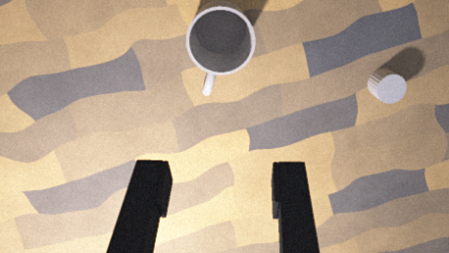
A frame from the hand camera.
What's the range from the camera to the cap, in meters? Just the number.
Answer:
0.470
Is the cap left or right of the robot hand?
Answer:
right
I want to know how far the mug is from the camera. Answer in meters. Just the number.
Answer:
0.461
